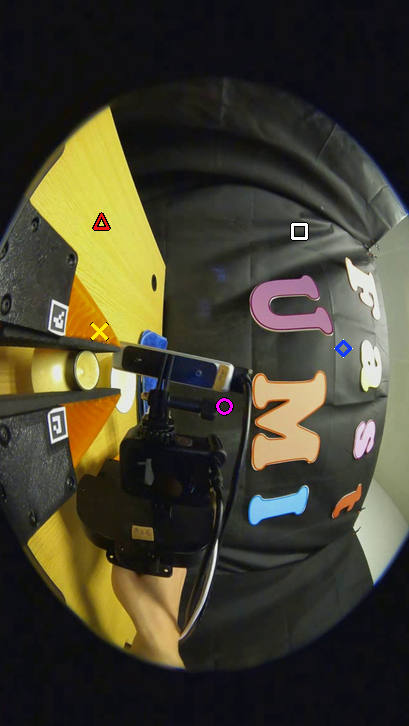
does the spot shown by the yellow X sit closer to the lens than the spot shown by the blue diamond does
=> yes
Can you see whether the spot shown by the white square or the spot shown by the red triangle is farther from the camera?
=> the spot shown by the white square
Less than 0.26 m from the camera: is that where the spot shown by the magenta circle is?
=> no
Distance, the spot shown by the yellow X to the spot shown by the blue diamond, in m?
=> 0.854 m
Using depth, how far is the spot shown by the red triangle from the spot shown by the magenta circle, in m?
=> 0.603 m
